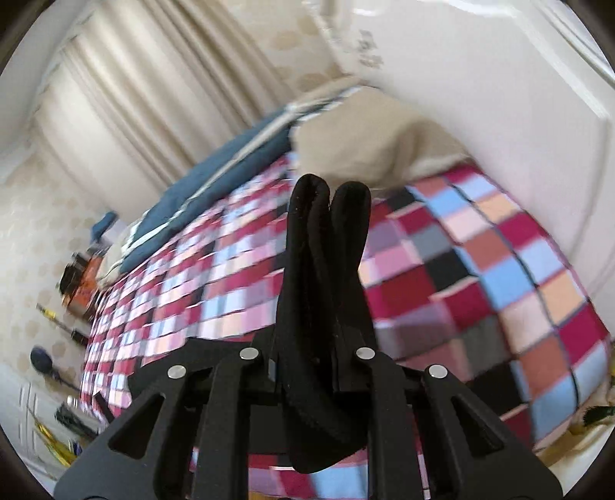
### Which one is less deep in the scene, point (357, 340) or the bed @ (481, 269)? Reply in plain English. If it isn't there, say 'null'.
Point (357, 340) sits closer.

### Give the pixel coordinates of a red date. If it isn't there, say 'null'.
null

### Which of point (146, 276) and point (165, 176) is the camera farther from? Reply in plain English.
The more distant is point (165, 176).

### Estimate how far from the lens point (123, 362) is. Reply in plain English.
Somewhere near 56.6 centimetres.

